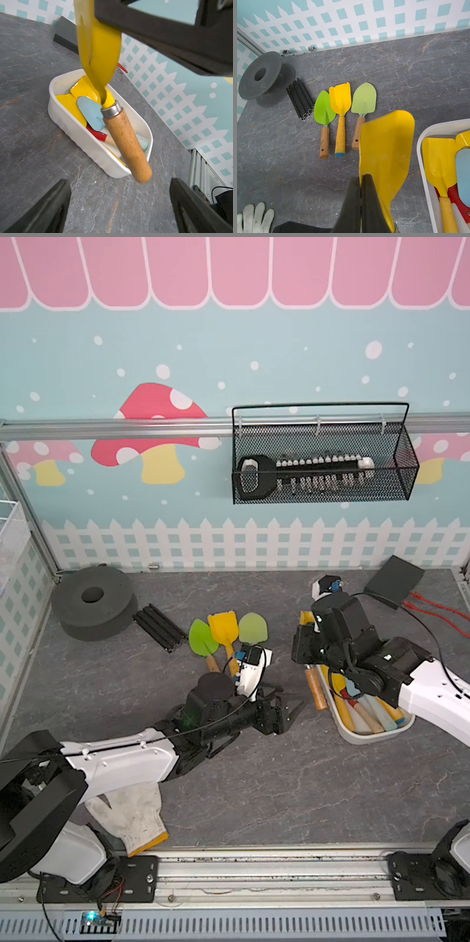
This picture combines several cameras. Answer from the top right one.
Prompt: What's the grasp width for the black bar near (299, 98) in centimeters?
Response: Around 6.8 centimeters

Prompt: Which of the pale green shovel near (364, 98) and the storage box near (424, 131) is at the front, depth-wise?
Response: The storage box

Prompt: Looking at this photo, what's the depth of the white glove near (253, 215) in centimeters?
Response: Around 35.4 centimeters

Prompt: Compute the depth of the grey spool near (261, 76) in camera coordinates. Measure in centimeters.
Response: Around 50.4 centimeters

